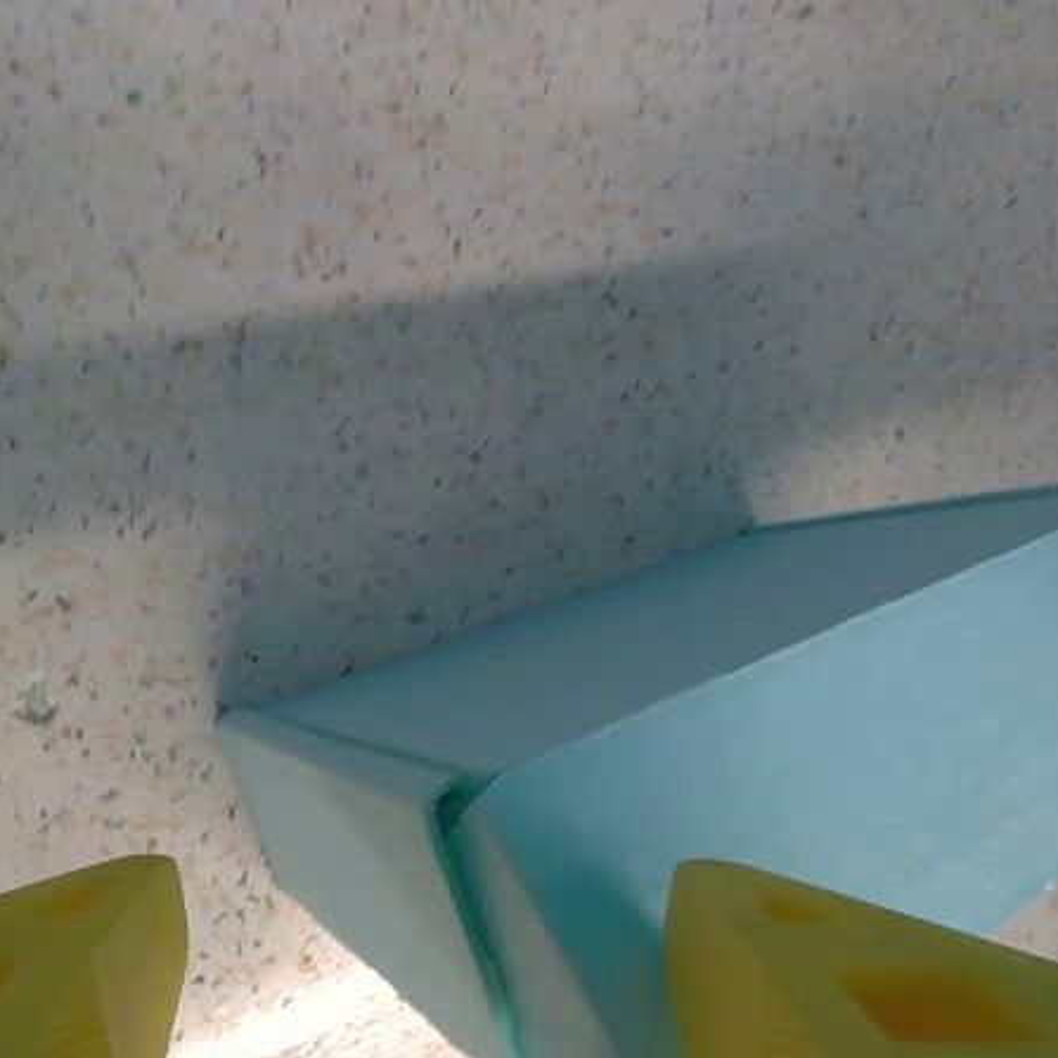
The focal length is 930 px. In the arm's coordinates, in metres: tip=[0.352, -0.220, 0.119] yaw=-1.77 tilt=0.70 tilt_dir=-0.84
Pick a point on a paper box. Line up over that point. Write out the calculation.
Paper box: at (902, 708)
Going straight down, the gripper lands at: (192, 767)
Error right in the picture ~ 0.072 m
Error up in the picture ~ 0.018 m
Picture right, in the arm's axes = (cos(yaw), sin(yaw)) = (cos(-1.77), sin(-1.77)) = (-0.198, -0.980)
Picture up, in the arm's axes = (-sin(yaw), cos(yaw)) = (0.980, -0.198)
Move = error right * picture right + error up * picture up = 0.072 * (-0.198, -0.980) + 0.018 * (0.980, -0.198) = (0.003, -0.074) m
Goal = tip + move = (0.352, -0.220) + (0.003, -0.074) = (0.355, -0.294) m
Distance to move = sqrt(0.003**2 + (-0.074)**2) = 0.074 m
Lined up already (within 0.02 m)? 0.074 >= 0.02, so no
